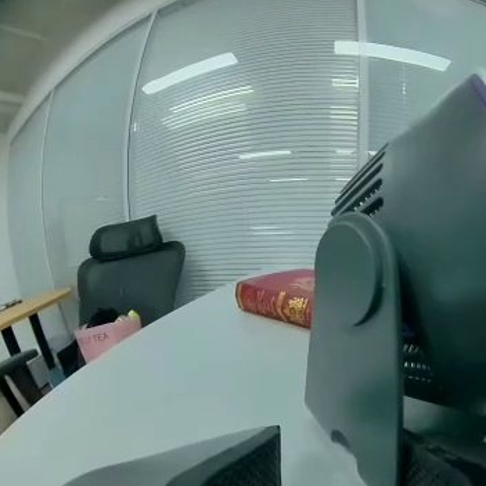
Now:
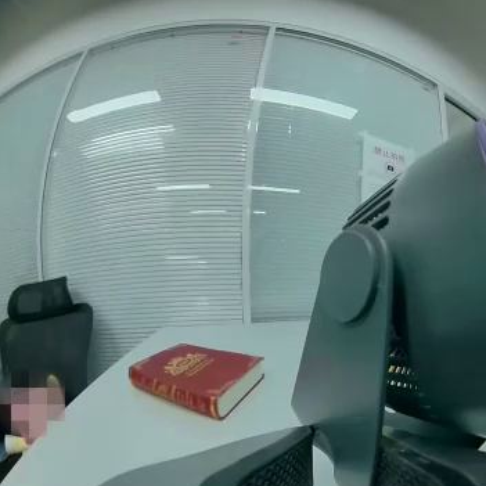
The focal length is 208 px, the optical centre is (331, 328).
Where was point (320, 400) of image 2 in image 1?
moved
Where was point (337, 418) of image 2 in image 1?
moved
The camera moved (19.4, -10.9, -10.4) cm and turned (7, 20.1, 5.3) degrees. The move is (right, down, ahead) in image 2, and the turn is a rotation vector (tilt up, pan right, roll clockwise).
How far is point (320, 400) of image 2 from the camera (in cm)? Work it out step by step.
Match in image 1: it moved, so can't triangulate
Depth ≈ 10.4 cm
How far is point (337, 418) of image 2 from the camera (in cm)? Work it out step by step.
Match in image 1: it moved, so can't triangulate
Depth ≈ 9.5 cm
